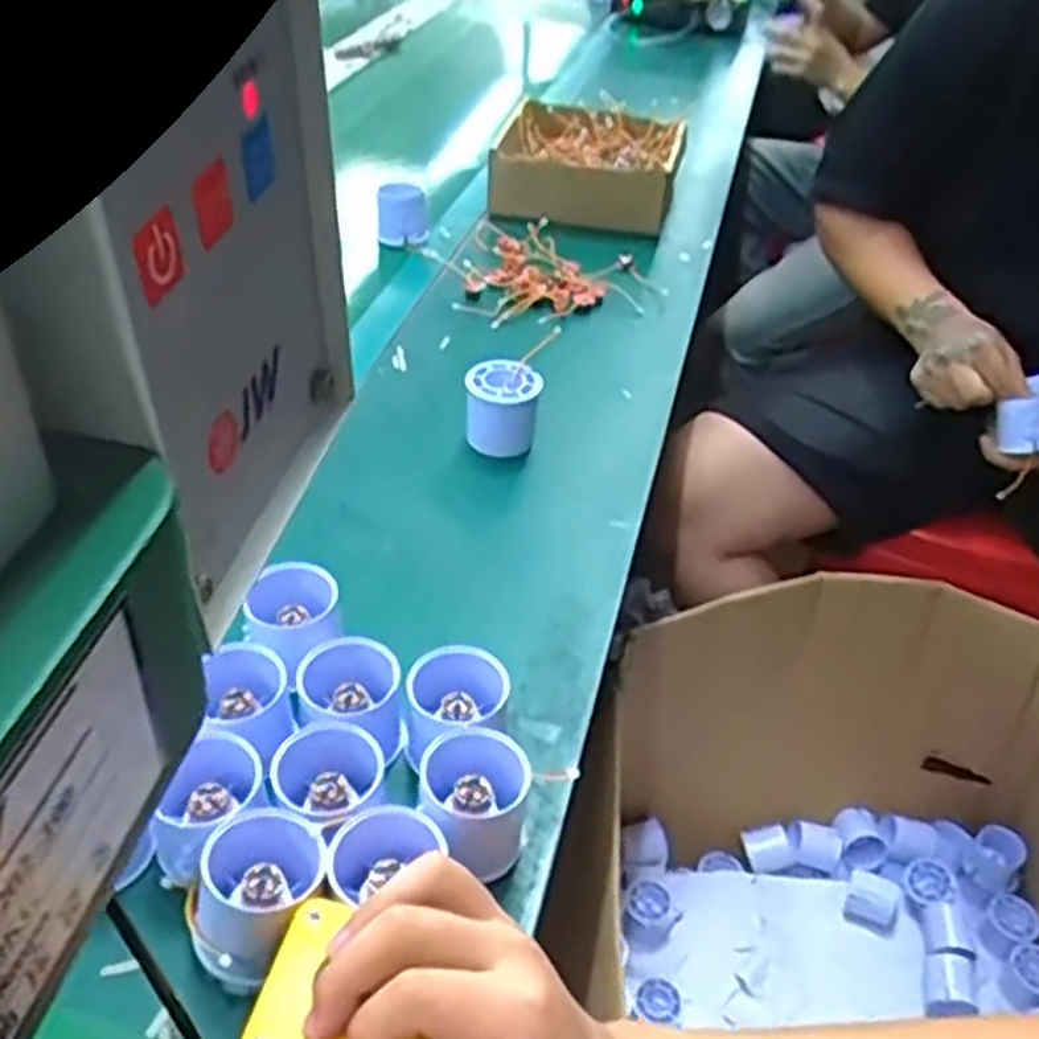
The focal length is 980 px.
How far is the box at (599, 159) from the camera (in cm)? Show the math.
Edges: (489, 154), (674, 179)
Actual size: about 20.9 cm
Size in the image = sqrt((674 - 489)^2 + (179 - 154)^2) = 187 px
Depth = focal length * actual size / size in the image = 980 * 20.9 / 187 = 109.5 cm
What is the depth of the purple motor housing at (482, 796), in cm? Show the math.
Edges: (484, 727), (484, 884)
Actual size: about 7.6 cm
Size in the image = 884 - 727 = 157 px
Depth = focal length * actual size / size in the image = 980 * 7.6 / 157 = 47.4 cm
